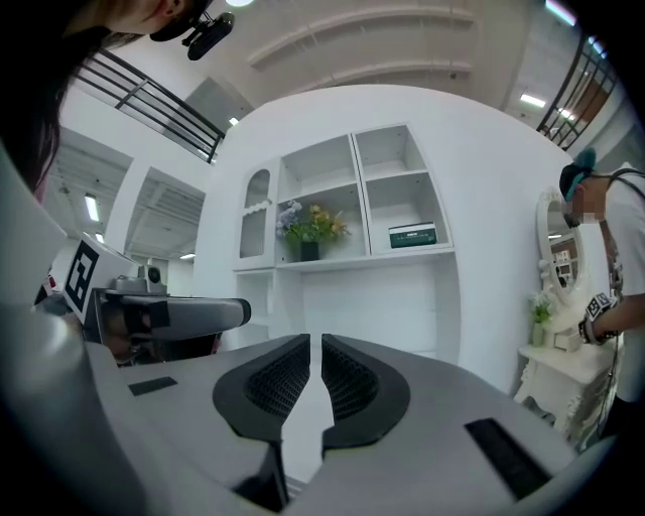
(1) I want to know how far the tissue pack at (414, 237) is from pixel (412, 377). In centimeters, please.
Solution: My estimate is 51.3 cm.
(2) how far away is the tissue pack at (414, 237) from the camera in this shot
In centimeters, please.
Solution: It's about 46.7 cm away.
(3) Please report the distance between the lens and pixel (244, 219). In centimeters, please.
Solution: Approximately 77.9 cm.
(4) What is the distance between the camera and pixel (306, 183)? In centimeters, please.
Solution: Around 95.4 cm.
